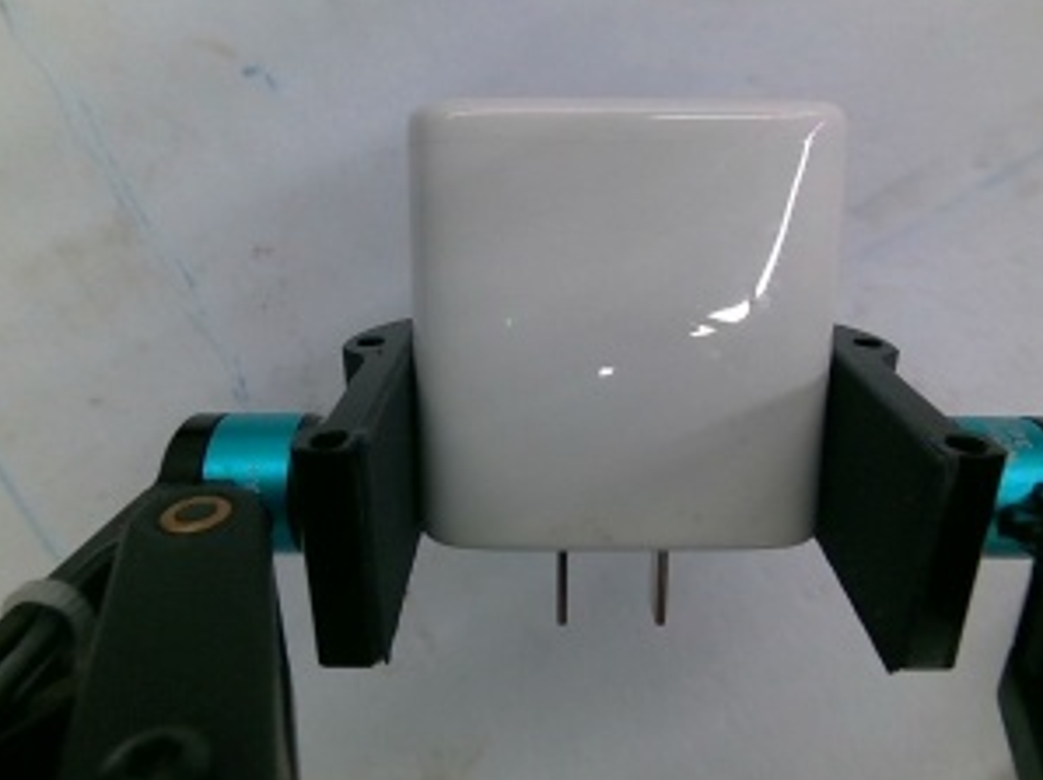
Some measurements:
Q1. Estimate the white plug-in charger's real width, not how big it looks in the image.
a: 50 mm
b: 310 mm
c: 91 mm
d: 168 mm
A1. a

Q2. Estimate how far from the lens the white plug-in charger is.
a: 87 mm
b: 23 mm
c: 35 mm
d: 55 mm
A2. a

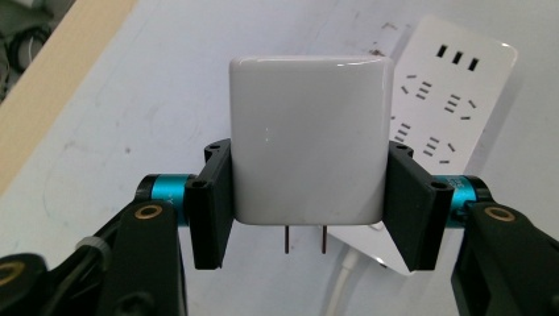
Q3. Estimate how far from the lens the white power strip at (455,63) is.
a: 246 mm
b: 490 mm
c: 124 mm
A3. a

